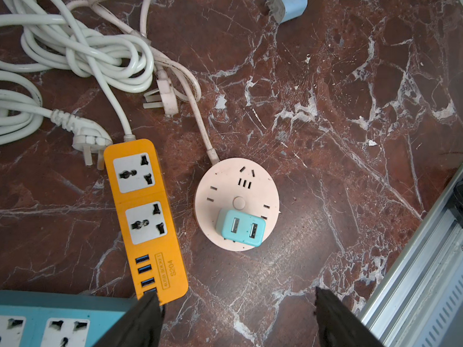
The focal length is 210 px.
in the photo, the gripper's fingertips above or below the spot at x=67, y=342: Above.
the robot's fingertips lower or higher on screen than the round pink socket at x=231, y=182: Lower.
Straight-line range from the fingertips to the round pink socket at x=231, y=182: 0.15 metres.
